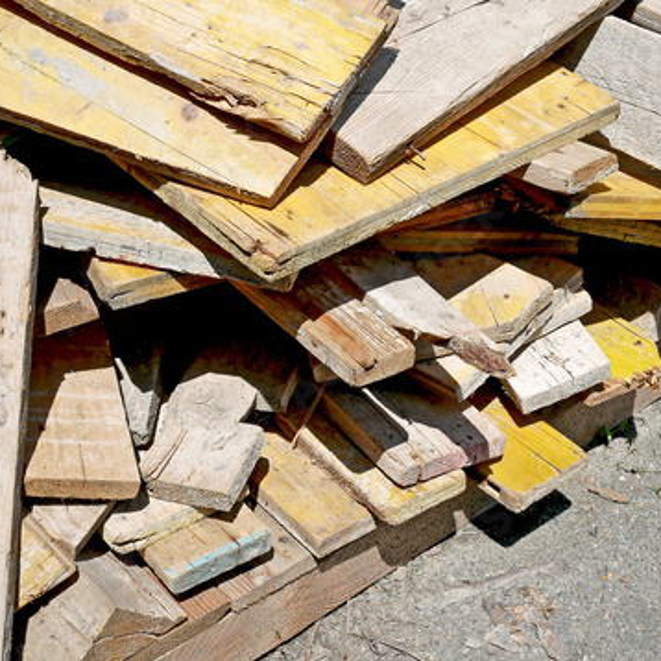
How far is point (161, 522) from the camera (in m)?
2.859
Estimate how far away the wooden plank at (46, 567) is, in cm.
265.0
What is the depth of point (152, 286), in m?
2.805
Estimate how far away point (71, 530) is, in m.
2.739
